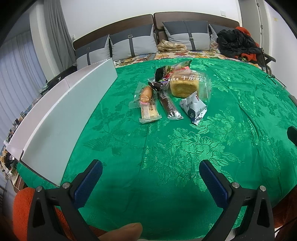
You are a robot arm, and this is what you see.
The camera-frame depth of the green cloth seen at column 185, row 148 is 176 mm.
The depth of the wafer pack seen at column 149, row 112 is 227 mm.
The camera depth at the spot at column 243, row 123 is 183 mm.
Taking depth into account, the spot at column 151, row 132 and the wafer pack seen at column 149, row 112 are 42 mm apart.
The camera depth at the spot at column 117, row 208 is 127 mm.
